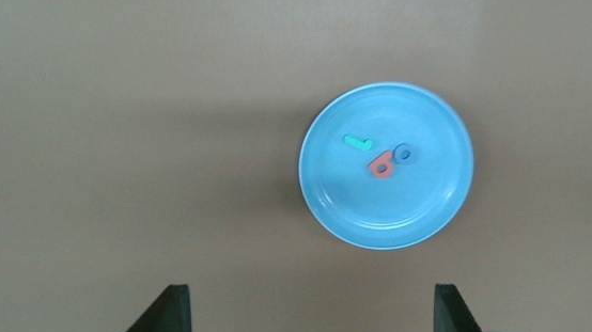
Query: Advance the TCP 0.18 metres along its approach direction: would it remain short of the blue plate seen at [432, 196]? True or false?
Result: True.
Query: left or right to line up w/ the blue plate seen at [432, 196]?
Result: Right.
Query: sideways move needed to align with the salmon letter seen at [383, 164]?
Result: 0.060 metres right.
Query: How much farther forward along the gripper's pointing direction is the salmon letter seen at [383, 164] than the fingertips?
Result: 0.326 metres.
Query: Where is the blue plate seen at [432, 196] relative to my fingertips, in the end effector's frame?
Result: 0.120 metres right, 0.038 metres down and 0.329 metres forward.
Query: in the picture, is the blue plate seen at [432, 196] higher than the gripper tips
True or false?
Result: True.
